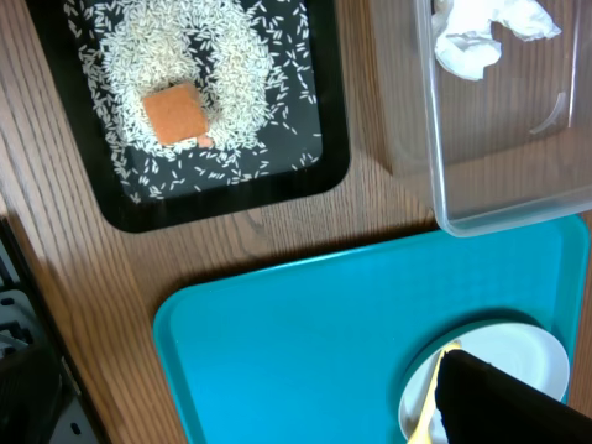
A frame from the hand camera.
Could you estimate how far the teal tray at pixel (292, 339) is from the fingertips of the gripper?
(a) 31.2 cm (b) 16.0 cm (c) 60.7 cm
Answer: a
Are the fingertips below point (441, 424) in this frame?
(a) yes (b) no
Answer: b
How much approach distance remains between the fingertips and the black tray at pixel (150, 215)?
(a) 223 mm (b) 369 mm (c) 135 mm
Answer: a
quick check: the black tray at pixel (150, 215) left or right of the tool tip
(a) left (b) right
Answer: a
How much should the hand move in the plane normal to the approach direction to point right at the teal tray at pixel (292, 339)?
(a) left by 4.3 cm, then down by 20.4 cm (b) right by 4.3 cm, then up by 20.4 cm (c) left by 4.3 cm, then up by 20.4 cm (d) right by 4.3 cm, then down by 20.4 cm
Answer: d
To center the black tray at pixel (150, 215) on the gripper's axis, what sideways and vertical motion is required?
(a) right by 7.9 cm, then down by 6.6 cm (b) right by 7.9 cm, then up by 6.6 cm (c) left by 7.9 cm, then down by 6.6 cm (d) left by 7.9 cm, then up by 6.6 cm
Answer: c
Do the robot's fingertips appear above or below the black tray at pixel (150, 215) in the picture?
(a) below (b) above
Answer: a
